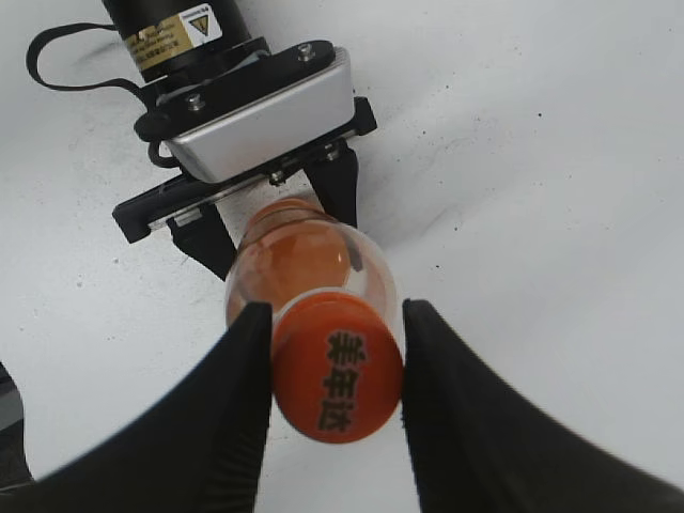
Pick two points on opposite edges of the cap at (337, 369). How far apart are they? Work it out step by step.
True size ≈ 3.2 cm
Edge pixels: (337, 292), (337, 442)
Size in pixels = 442 - 292 = 150 px
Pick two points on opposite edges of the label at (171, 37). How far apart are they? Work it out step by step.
True size ≈ 4.3 cm
Edge pixels: (132, 54), (216, 18)
Size in pixels = sqrt((216 - 132)^2 + (54 - 18)^2) = 91 px
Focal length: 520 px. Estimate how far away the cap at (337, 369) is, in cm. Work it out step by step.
Depth = focal length * true size / size in pixels = 520 * 3.2 / 150 = 11.1 cm
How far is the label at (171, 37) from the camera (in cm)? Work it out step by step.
Depth = focal length * true size / size in pixels = 520 * 4.3 / 91 = 24.6 cm
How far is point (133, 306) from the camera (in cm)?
34.3
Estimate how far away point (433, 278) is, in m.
0.363
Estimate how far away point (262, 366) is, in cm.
10.2
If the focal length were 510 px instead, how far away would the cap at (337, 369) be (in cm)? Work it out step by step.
Depth = focal length * true size / size in pixels = 510 * 3.2 / 150 = 10.9 cm
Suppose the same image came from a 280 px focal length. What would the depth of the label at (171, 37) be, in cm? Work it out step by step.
Depth = focal length * true size / size in pixels = 280 * 4.3 / 91 = 13.2 cm
